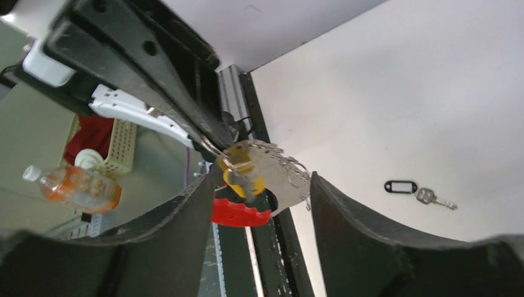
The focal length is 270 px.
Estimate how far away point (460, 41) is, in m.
0.51
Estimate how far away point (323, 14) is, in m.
0.69
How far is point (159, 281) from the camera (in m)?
0.07
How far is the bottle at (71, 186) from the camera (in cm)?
59.4
